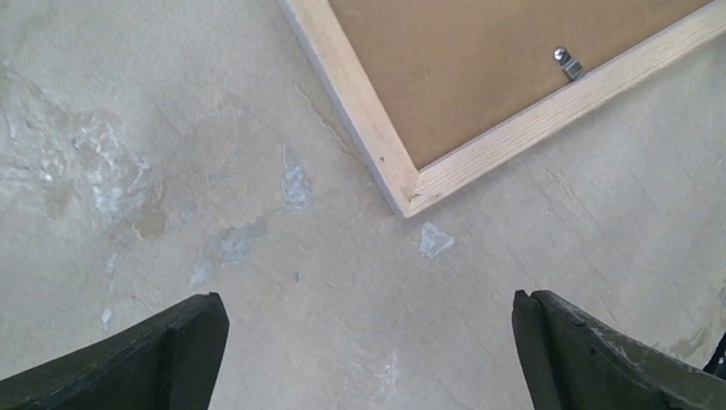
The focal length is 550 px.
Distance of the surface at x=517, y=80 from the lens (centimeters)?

25 centimeters

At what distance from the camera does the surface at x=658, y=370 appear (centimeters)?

9 centimeters

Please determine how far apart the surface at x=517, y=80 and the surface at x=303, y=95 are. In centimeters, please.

10 centimeters

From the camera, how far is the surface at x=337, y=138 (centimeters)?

25 centimeters

